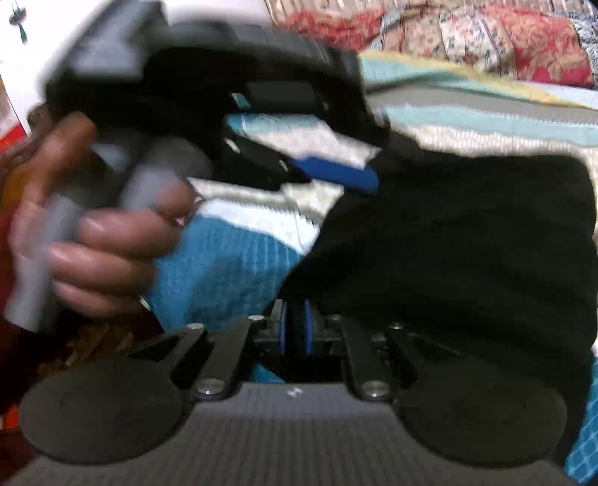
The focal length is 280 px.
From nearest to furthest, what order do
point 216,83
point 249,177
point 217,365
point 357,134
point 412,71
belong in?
1. point 217,365
2. point 216,83
3. point 357,134
4. point 249,177
5. point 412,71

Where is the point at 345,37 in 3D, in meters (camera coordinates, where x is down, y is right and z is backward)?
(-0.724, 0.187, -0.799)

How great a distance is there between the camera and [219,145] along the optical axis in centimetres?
14.6

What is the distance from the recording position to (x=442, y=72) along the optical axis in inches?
18.53

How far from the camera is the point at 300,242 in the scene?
0.946ft

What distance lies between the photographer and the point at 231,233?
1.154 feet

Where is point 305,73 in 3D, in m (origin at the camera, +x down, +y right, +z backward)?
(-0.063, 0.005, -0.093)

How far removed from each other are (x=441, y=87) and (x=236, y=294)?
1.898 ft

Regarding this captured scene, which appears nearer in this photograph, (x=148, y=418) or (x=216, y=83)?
(x=148, y=418)

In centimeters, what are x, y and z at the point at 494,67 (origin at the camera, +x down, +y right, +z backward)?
(-37.6, 43.9, -40.0)

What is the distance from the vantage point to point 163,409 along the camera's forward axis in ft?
0.147

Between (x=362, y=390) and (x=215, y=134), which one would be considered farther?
(x=215, y=134)

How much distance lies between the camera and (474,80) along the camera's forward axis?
42.7cm

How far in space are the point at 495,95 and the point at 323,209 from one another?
0.445m

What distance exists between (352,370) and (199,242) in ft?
1.119

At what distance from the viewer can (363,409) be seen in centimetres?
4.9

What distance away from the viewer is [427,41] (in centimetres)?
49.4

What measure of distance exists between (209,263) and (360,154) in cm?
25.7

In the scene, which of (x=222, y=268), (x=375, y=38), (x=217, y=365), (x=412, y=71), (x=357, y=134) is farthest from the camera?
(x=375, y=38)

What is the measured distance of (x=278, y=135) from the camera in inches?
24.01

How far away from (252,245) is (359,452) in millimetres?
283

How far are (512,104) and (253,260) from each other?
52.9cm

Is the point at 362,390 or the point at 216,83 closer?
the point at 362,390
